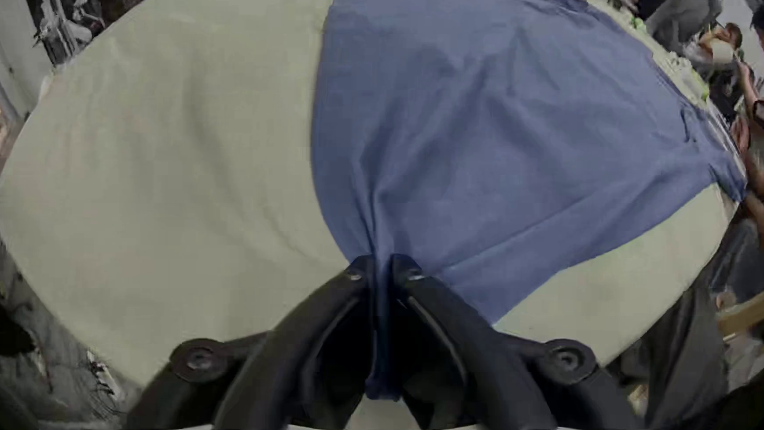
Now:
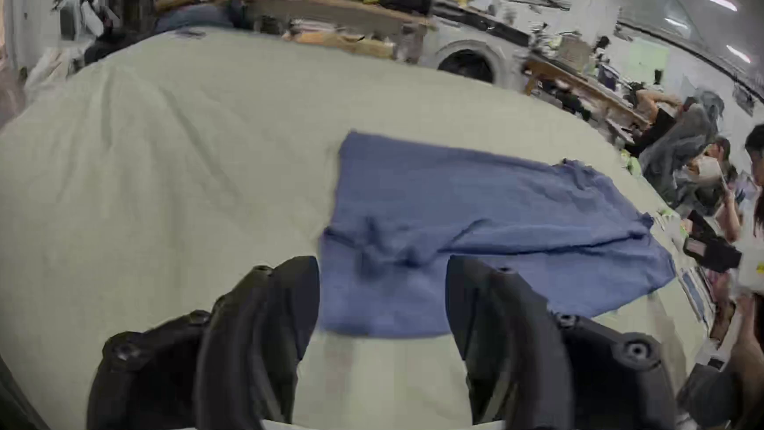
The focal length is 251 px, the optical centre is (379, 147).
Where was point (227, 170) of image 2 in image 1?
[236, 16]
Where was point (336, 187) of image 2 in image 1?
[330, 2]
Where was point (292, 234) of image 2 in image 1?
[293, 27]
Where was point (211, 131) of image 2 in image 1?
[218, 7]
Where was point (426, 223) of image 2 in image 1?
[414, 9]
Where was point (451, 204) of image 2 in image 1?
[438, 2]
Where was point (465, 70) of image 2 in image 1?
out of view
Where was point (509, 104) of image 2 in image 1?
out of view
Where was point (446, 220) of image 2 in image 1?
[434, 9]
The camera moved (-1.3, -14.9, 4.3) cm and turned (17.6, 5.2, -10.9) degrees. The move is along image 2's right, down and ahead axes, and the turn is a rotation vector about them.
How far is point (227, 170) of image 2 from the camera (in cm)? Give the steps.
Match in image 1: (236, 16)
Lens distortion: too large to triangulate
Depth by eye ≈ 25.4 cm
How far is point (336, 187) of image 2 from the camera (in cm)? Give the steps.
Match in image 1: (330, 2)
Lens distortion: too large to triangulate
Depth by eye ≈ 28.0 cm
